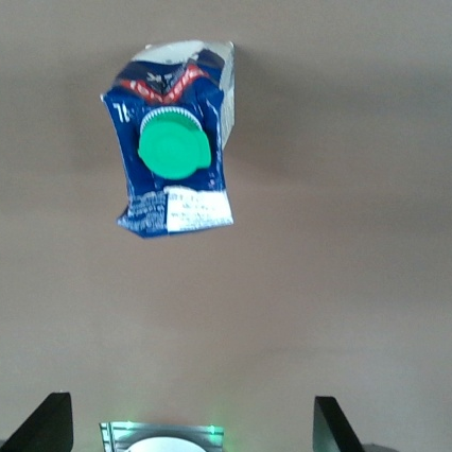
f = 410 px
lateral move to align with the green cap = Left by 0.5 in.
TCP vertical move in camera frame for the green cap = Up.
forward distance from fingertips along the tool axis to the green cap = 1.8 in.
